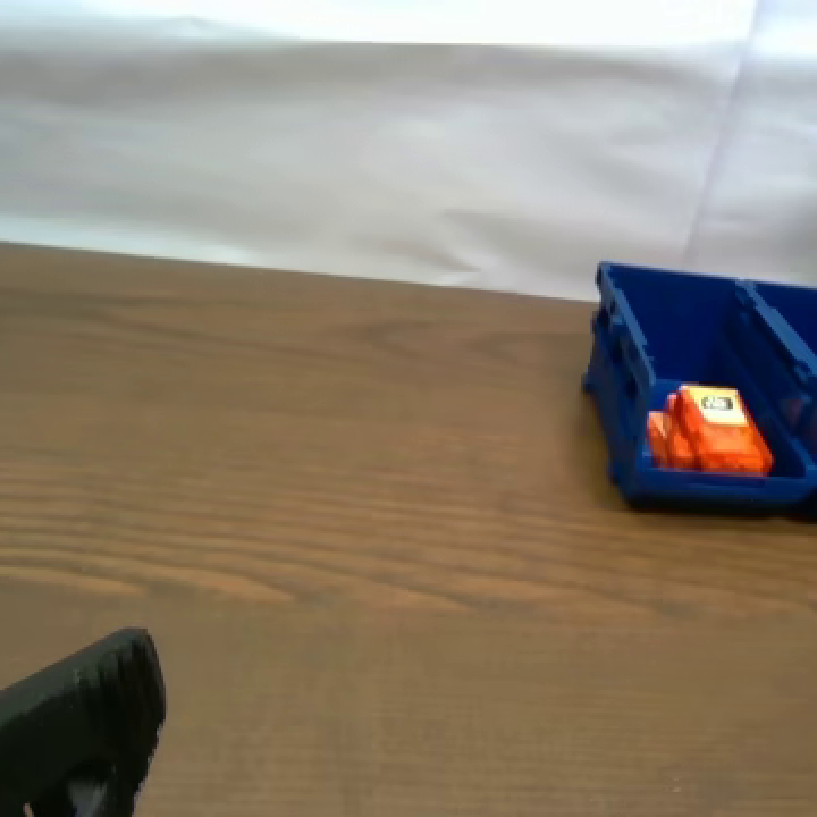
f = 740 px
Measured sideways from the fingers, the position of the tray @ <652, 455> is 65 mm right.
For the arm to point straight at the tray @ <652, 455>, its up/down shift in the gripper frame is 131 mm down.
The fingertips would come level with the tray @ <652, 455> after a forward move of 289 mm.
